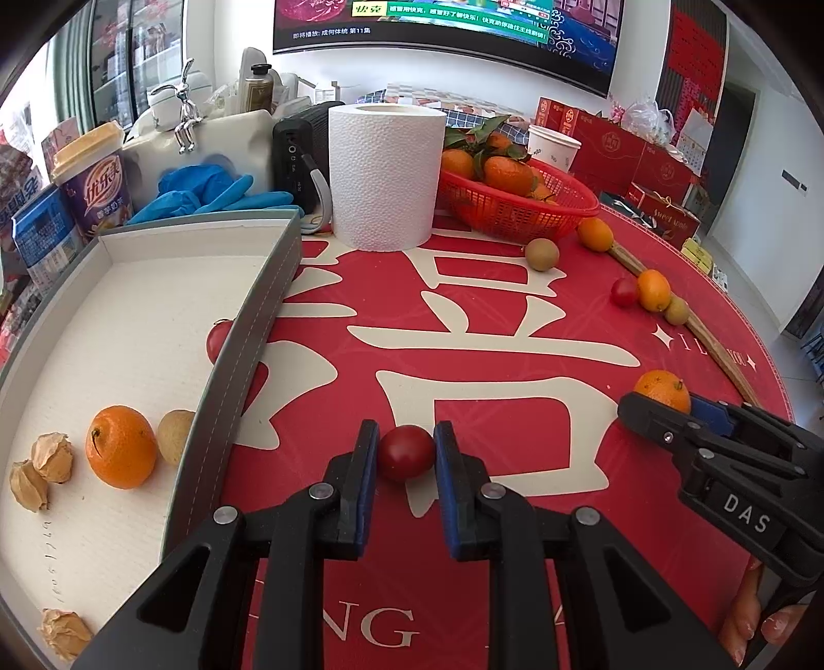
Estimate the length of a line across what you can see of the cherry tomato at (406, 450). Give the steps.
Physical size ≈ 2.1 cm
Opposite edges: (406, 424), (406, 482)
Size in the image = 482 − 424 = 58 px
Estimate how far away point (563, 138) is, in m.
0.282
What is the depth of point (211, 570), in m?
0.045
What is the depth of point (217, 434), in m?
0.101
